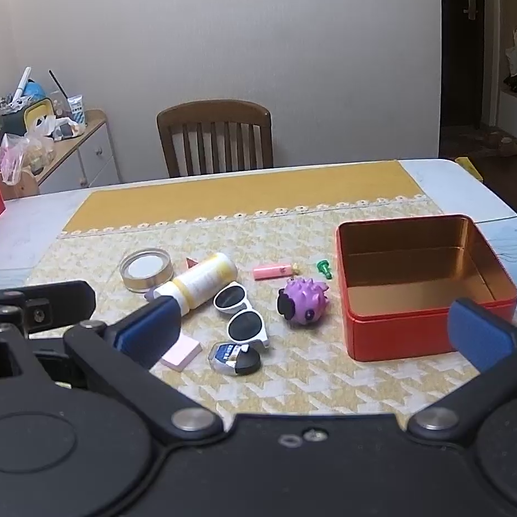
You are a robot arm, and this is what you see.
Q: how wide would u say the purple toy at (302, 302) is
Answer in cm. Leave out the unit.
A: 5.6
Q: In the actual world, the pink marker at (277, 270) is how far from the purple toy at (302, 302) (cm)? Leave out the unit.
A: 10.5
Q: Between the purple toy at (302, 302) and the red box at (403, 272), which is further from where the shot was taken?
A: red box
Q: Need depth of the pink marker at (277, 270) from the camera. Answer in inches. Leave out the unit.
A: 21.1
